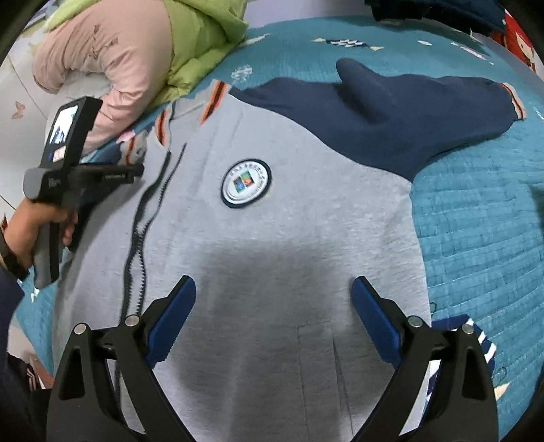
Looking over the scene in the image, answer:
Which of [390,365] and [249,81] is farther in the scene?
[249,81]

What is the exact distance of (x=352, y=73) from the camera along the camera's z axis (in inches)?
7.63

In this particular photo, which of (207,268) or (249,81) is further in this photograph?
(249,81)

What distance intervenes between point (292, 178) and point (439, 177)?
131 mm

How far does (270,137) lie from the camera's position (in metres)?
0.199

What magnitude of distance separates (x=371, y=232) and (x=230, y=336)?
0.115 metres

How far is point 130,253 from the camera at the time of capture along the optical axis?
17.5cm

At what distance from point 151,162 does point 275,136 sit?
0.173m

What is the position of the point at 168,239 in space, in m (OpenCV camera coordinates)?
(-0.092, 0.015, 0.172)

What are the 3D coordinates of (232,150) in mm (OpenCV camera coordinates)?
(-41, -74, 205)

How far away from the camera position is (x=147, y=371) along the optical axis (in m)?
0.044

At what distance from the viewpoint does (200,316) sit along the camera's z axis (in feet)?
0.433

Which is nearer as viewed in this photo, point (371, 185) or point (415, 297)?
point (415, 297)

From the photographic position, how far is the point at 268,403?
0.306ft

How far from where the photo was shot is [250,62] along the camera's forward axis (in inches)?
13.65

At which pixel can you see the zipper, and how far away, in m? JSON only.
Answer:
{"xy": [139, 235], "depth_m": 0.183}

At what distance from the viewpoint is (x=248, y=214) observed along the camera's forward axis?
0.163 metres

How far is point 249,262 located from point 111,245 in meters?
0.179

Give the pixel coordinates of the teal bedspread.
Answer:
[476, 238]
